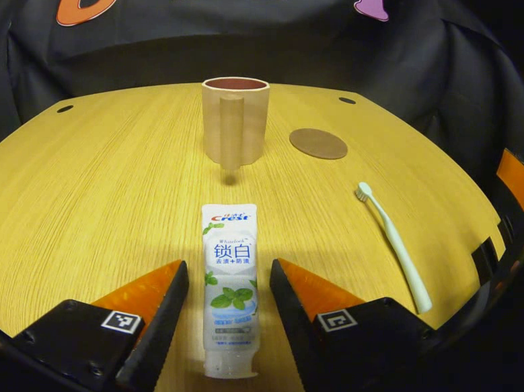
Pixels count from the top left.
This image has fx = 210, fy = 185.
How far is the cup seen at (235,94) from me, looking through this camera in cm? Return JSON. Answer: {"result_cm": 18.4}
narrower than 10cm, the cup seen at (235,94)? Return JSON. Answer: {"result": true}
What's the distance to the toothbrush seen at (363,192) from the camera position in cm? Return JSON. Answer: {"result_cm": 19.7}
